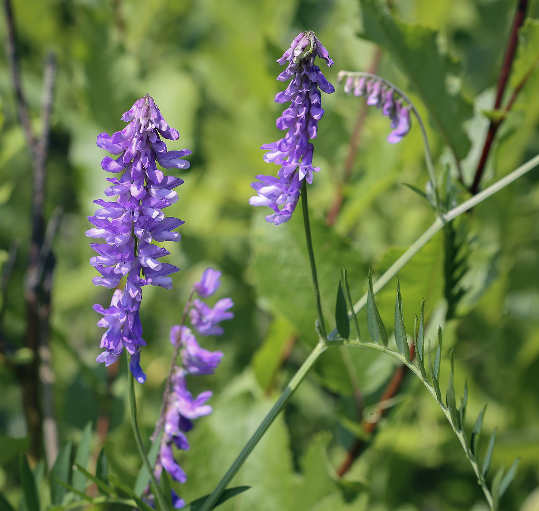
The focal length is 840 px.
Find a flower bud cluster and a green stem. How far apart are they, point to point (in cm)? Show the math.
Flower bud cluster: pixel (135, 226), depth ≈ 19.1 cm
Green stem: pixel (312, 257), depth ≈ 21.0 cm
Difference across the image ≈ 4.2 cm
Depth difference = 21.0 − 19.1 = 1.9 cm
Distance = √(difference across the image² + depth difference²) = √(4.2² + 1.9²) = 4.6 cm
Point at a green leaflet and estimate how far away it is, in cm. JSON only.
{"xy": [401, 325], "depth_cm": 21.3}
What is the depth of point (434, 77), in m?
0.288
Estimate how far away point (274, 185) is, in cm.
20.6
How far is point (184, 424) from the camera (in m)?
0.231
